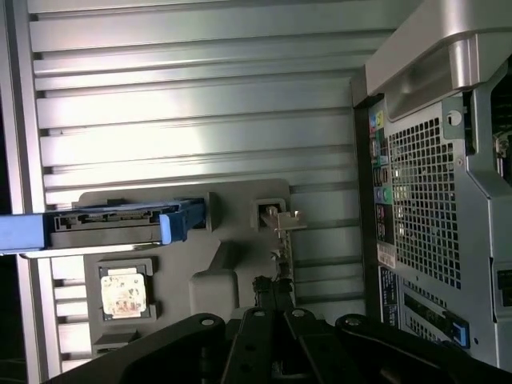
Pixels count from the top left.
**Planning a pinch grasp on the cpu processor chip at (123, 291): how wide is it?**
4.5 centimetres

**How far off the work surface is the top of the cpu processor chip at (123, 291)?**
2.3 centimetres

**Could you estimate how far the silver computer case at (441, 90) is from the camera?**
19.4 centimetres

